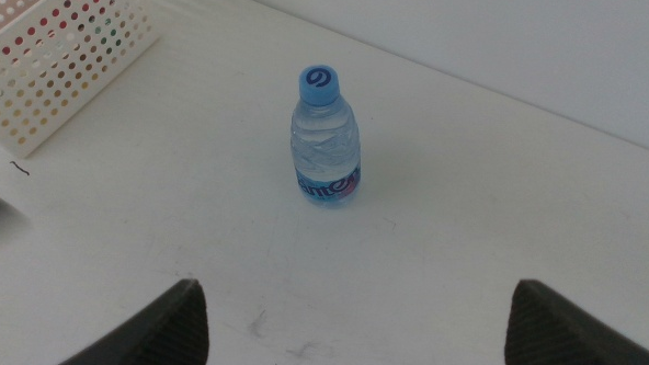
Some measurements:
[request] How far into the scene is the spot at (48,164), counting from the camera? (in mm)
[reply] 555 mm
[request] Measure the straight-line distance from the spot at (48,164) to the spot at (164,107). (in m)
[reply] 0.14 m
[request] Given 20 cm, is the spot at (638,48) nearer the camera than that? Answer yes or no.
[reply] no
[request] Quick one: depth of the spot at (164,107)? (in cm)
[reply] 59 cm
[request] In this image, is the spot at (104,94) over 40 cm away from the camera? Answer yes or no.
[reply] yes
